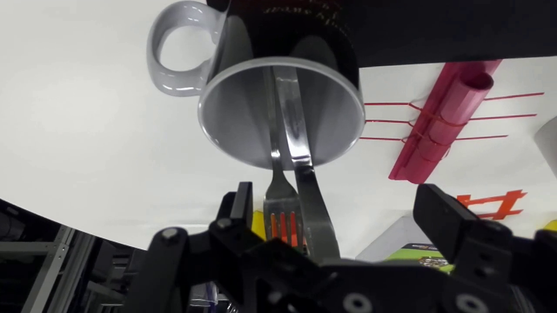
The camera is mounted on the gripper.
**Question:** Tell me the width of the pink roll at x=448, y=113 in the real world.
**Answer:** roughly 1.6 in

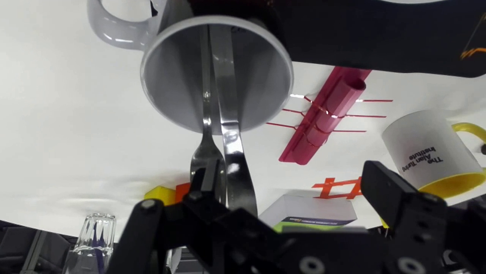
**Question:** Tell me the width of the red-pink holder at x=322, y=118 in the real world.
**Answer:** roughly 1.5 in

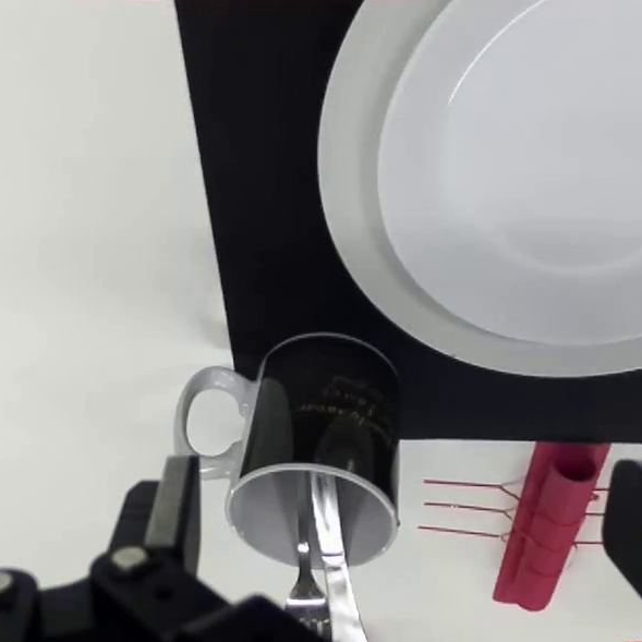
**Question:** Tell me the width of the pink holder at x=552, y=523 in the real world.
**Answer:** roughly 1.7 in

